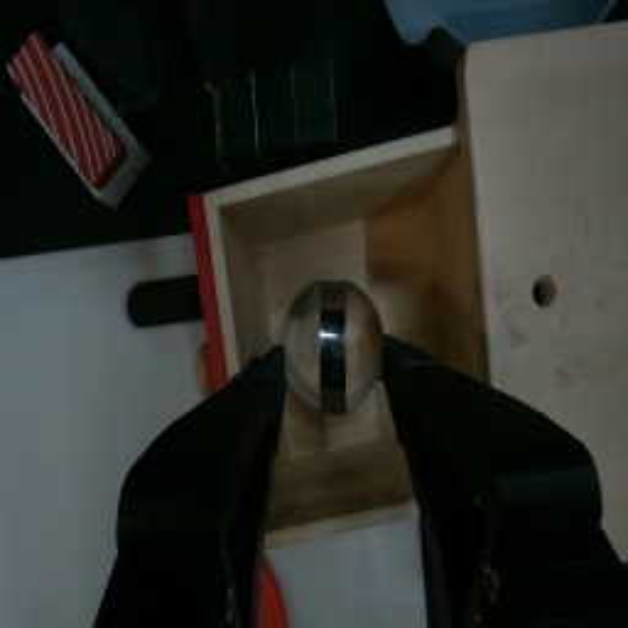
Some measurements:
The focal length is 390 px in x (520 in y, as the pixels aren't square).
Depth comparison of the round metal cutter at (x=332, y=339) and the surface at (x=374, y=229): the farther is the surface at (x=374, y=229).
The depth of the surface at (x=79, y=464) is 26.9 centimeters.
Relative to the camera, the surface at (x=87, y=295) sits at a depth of 27.5 centimeters.
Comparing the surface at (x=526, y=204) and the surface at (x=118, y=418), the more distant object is the surface at (x=118, y=418).
